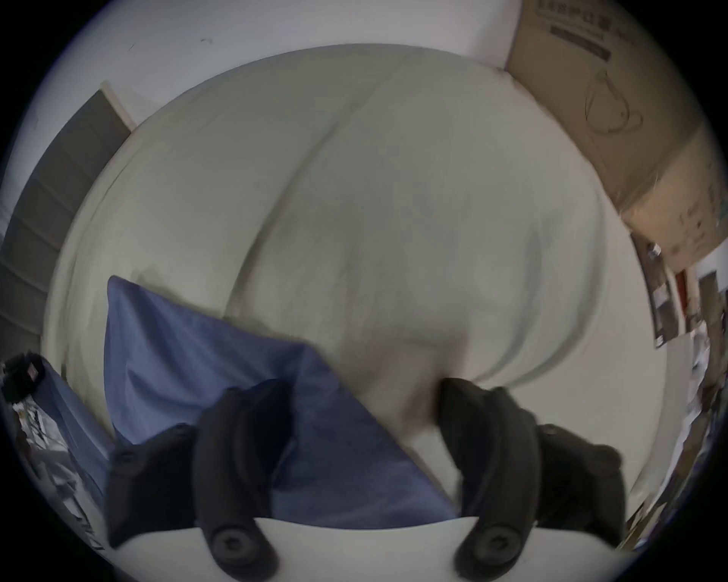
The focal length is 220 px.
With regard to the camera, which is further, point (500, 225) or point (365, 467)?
point (500, 225)

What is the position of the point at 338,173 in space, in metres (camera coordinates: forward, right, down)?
(0.130, -0.017, -0.079)

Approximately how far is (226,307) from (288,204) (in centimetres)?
7.3

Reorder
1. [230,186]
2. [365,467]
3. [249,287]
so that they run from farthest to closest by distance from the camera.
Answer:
1. [230,186]
2. [249,287]
3. [365,467]

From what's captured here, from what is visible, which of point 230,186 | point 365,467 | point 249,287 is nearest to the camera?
point 365,467

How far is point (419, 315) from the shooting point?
10.2cm

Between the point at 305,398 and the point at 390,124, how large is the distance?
0.689 feet

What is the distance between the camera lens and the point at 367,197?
4.84 inches

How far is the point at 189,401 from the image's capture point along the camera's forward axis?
88mm

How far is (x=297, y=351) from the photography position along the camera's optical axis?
3.78 inches

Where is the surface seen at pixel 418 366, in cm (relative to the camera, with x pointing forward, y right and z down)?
(9.5, 2.5, 3.5)

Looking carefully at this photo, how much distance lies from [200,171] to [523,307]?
10.94 inches

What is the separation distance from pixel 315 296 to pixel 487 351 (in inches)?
3.62

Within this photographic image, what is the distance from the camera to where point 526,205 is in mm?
123

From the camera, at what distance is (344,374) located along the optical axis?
9.4 centimetres

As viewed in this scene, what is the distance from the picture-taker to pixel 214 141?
0.160 m

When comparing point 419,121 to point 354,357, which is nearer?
point 354,357

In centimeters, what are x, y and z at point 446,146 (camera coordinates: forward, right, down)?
(14.0, 6.6, -11.7)

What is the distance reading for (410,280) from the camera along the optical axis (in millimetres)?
107

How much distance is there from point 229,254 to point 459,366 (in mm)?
143

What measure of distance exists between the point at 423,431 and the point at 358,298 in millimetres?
73

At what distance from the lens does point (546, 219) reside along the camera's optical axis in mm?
119

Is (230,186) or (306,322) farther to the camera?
(230,186)
